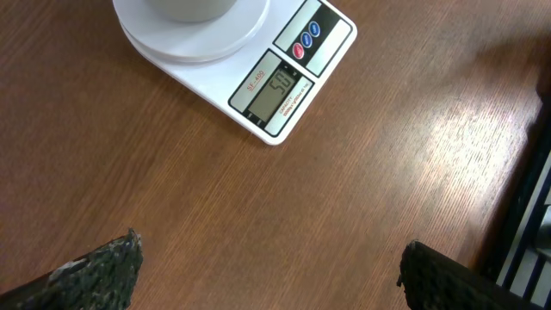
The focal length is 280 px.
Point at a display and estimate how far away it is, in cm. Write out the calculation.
Pixel: (280, 85)
Edges: (256, 115), (288, 74)
Apparent size = sqrt((288 - 256)**2 + (115 - 74)**2) = 52 px
Actual size ~ 5.0 cm
Depth = focal length * actual size / apparent size = 280 * 5.0 / 52 = 26.9 cm
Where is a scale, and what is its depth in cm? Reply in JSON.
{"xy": [255, 58], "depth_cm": 26.3}
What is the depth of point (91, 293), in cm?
7.1
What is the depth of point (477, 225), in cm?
27.6
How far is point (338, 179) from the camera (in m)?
0.273
